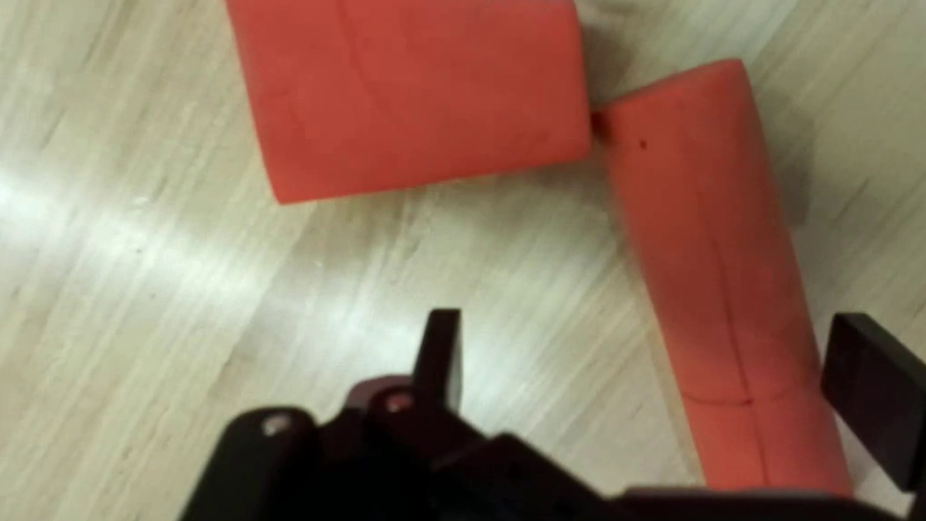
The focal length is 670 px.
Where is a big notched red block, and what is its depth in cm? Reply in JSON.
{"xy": [416, 82], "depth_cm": 14.9}
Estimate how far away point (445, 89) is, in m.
0.149
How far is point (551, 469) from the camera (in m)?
0.090
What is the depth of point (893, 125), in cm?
18.1
